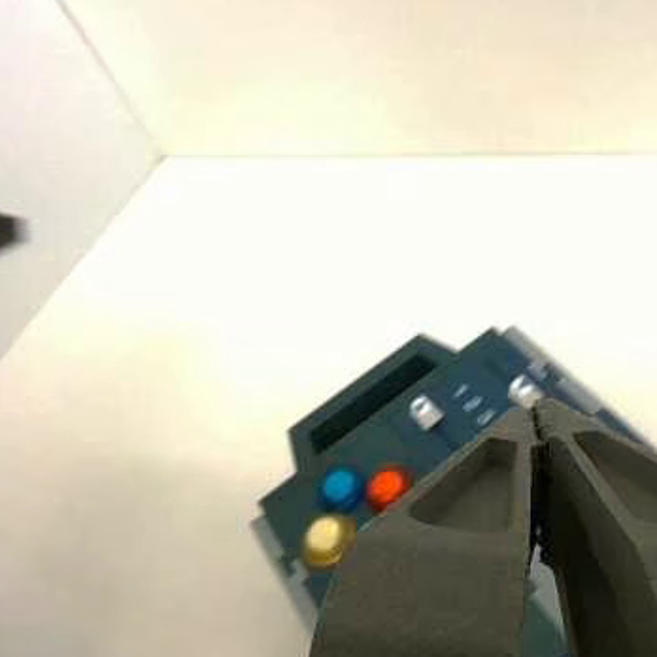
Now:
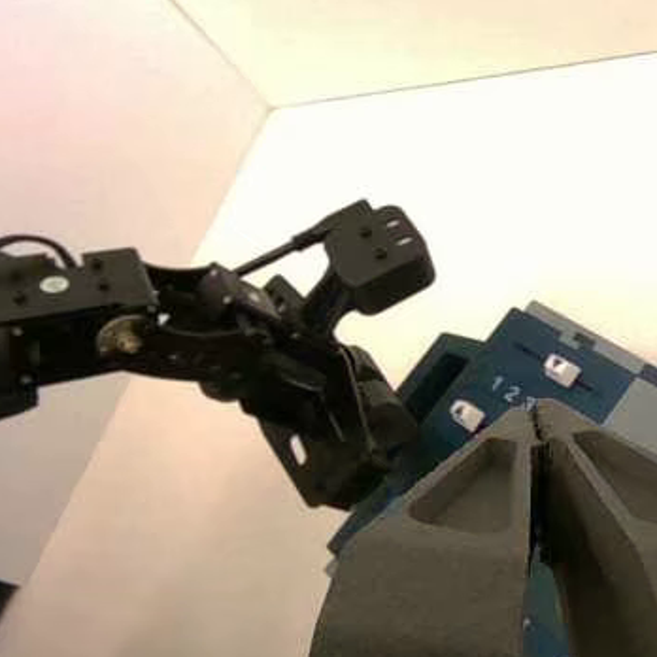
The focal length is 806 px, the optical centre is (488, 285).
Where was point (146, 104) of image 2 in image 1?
[41, 126]
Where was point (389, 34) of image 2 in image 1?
[298, 102]
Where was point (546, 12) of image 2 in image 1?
[447, 104]
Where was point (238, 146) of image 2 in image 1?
[126, 184]
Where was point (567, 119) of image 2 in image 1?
[453, 201]
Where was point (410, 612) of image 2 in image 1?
on the gripper
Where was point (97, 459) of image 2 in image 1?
out of view
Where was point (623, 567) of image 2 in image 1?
on the gripper
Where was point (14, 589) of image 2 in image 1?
out of view
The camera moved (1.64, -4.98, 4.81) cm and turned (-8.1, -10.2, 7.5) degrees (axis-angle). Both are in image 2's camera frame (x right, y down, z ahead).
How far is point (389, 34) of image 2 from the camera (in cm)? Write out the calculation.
In image 1: (298, 102)
Lens distortion: small
Without the rotation = (298, 102) rotated by (8.1, 10.2, -7.5) degrees = (410, 2)
Shift in y = 2 - 34 = -32 px
Pixels from centre = 2 - 285 = -283 px
Depth = (focal length · move down - pixels from centre · move ahead) / shift = (806 · (-4.98) - (-283) · 4.81) / (-32) = (-4013.88 - (-1361.23)) / (-32) = -2652.65 / (-32) = 82.9 cm
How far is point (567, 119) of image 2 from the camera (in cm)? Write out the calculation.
In image 1: (453, 201)
Lens distortion: small
Without the rotation = (453, 201) rotated by (8.1, 10.2, -7.5) degrees = (579, 78)
Shift in y = 78 - 119 = -41 px
Pixels from centre = 78 - 285 = -207 px
Depth = (focal length · move down - pixels from centre · move ahead) / shift = (806 · (-4.98) - (-207) · 4.81) / (-41) = (-4013.88 - (-995.67)) / (-41) = -3018.21 / (-41) = 73.6 cm
